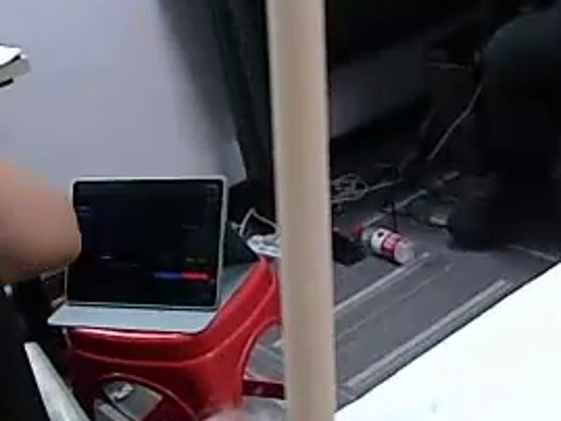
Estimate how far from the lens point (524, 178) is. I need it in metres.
Approximately 2.236 metres
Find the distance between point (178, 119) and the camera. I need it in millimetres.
Approximately 2421 millimetres
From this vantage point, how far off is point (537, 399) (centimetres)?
Approximately 56.5 centimetres
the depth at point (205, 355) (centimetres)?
Approximately 124.9 centimetres
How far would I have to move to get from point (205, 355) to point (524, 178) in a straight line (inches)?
Approximately 48.4 inches
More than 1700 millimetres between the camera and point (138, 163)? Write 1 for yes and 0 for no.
1
